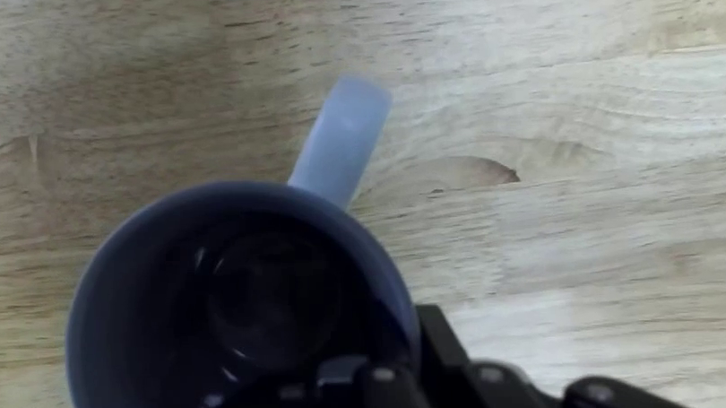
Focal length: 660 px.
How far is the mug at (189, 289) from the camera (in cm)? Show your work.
Real size: about 7.5 cm
Edges: (66, 331), (366, 231)
Size in pixels = sqrt((366 - 66)^2 + (331 - 231)^2) = 316 px
Distance = focal length * real size / size in pixels = 660 * 7.5 / 316 = 15.7 cm
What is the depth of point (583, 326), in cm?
30.0
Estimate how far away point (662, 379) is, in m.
0.299
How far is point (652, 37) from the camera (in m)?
0.297
